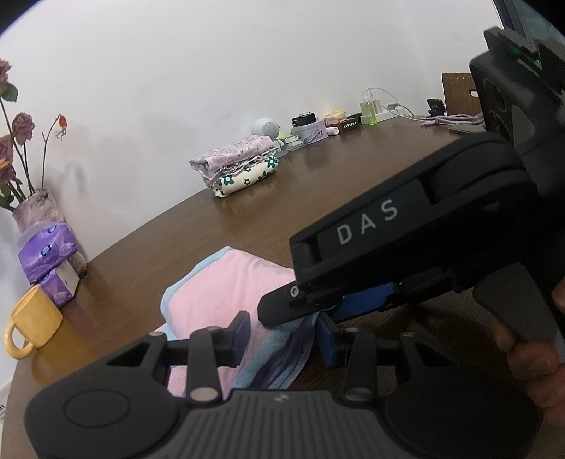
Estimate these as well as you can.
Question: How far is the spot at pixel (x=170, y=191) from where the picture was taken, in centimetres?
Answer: 69.0 centimetres.

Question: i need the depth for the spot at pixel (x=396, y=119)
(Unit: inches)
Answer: 31.8 inches.

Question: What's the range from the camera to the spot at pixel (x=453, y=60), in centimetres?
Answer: 96.2 centimetres.

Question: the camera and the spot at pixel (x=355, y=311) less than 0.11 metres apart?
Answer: No.

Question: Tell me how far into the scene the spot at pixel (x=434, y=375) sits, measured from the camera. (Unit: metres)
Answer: 0.061 metres.

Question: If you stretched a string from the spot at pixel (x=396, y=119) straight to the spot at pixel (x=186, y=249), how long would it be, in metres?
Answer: 0.851 metres.

